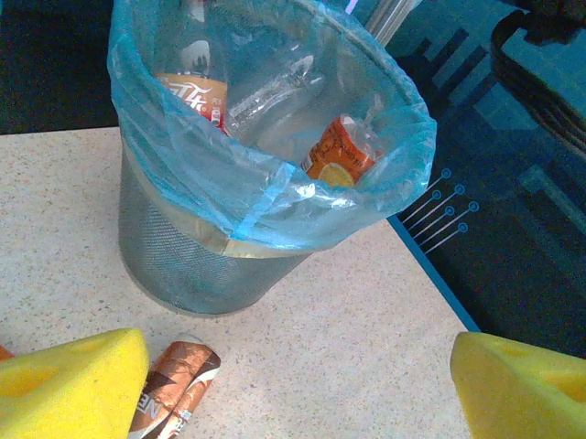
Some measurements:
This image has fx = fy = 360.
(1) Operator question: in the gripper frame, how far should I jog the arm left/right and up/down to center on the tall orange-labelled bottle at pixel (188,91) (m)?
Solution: 0.088 m left / 0.035 m up
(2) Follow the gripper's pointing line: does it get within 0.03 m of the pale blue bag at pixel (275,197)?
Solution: yep
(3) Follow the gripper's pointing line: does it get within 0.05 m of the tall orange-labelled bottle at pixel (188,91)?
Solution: nope
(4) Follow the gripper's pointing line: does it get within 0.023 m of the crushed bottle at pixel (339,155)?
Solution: nope
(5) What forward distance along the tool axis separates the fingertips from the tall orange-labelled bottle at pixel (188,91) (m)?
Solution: around 0.226 m
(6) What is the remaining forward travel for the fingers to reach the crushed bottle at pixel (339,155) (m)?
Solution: around 0.215 m
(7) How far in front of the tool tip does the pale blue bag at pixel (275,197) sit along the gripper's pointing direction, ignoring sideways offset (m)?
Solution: around 0.120 m
